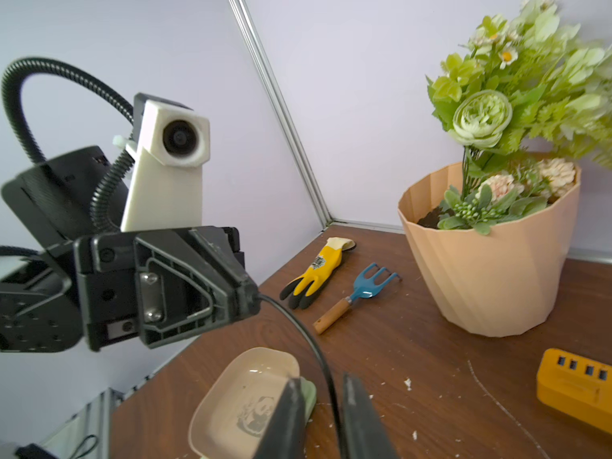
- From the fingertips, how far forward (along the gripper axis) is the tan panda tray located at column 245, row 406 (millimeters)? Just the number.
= 194
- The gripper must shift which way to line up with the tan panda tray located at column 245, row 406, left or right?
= left
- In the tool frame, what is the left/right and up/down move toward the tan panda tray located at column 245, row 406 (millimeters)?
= 106 to the left / 298 down
